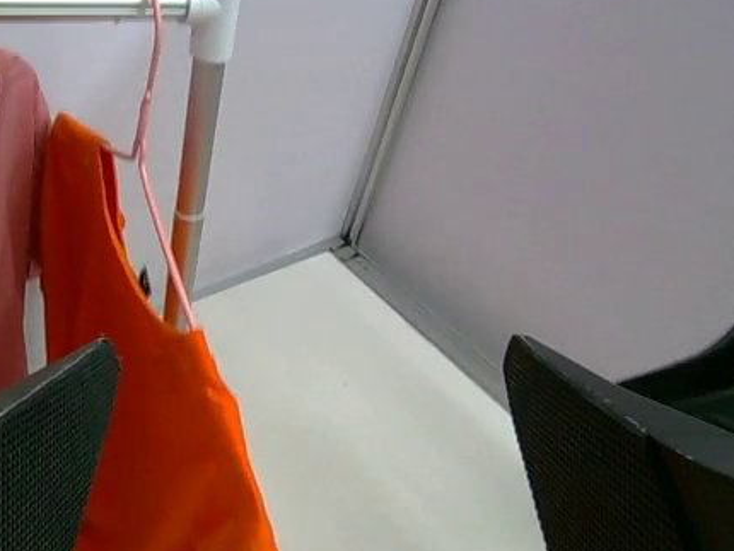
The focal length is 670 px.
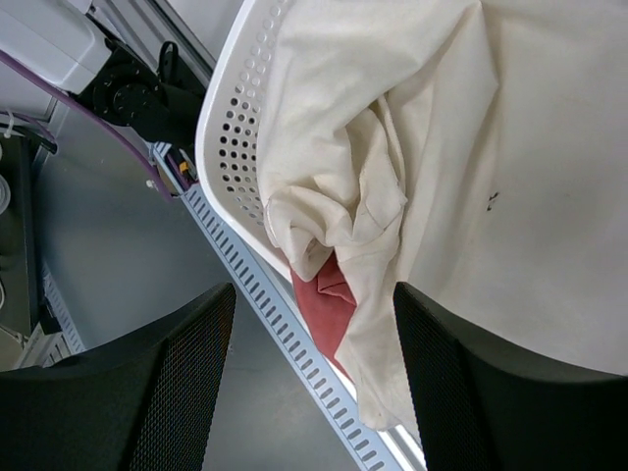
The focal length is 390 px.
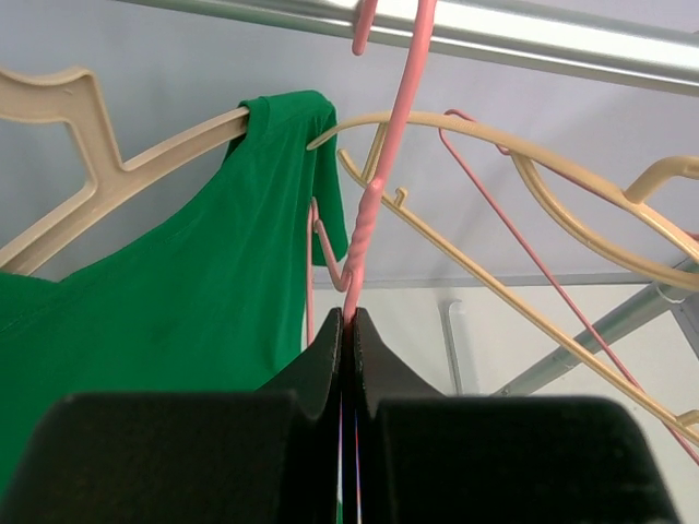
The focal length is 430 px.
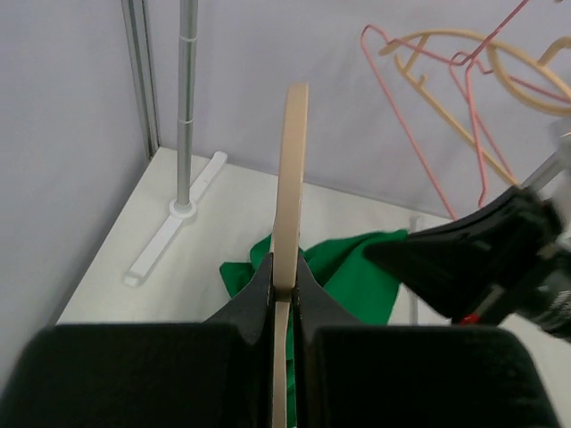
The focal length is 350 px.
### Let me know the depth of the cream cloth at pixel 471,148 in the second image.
The z-distance from the camera to the cream cloth at pixel 471,148 in the second image is 162 millimeters.

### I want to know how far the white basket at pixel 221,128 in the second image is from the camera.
From the lens, the white basket at pixel 221,128 in the second image is about 344 millimeters away.

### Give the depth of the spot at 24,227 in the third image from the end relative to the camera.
The distance between the lens and the spot at 24,227 in the third image from the end is 659 millimeters.

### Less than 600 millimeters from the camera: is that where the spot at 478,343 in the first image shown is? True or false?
False

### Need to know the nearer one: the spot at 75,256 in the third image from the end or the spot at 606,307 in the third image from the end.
In the comparison between the spot at 75,256 in the third image from the end and the spot at 606,307 in the third image from the end, the closer to the camera is the spot at 606,307 in the third image from the end.

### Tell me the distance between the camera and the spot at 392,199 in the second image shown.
The distance between the lens and the spot at 392,199 in the second image shown is 188 millimeters.

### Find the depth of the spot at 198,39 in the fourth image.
The camera sees the spot at 198,39 in the fourth image at a depth of 621 millimeters.

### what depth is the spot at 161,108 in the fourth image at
The camera is separated from the spot at 161,108 in the fourth image by 748 millimeters.

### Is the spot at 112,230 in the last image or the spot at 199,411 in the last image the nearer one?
Comparing the spot at 112,230 in the last image and the spot at 199,411 in the last image, the smaller distance from the camera belongs to the spot at 199,411 in the last image.

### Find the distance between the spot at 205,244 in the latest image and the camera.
As far as I can tell, the spot at 205,244 in the latest image is 693 millimeters from the camera.

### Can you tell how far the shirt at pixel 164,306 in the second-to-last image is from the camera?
The shirt at pixel 164,306 in the second-to-last image sits 276 millimeters from the camera.

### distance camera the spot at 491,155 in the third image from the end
The spot at 491,155 in the third image from the end is at a depth of 162 millimeters.

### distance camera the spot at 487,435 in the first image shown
Measured from the camera, the spot at 487,435 in the first image shown is 919 millimeters away.

